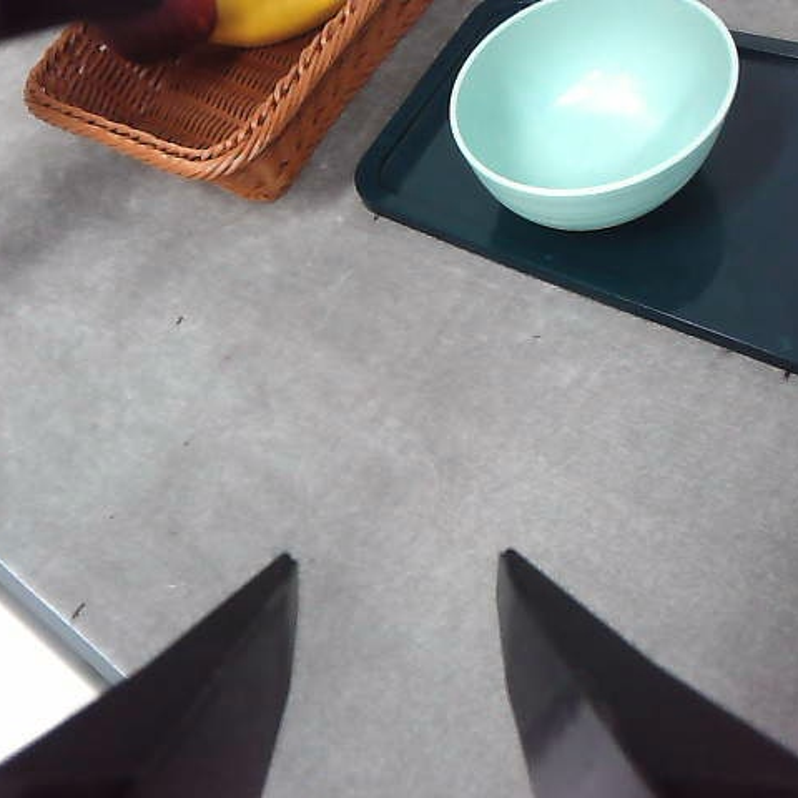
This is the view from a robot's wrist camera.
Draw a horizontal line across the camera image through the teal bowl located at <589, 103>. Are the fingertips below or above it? Below.
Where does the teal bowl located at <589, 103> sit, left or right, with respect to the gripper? right
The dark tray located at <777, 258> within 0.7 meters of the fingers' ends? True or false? True.
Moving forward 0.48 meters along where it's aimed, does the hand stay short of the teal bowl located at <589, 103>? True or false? False.
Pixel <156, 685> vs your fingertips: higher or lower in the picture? Lower.
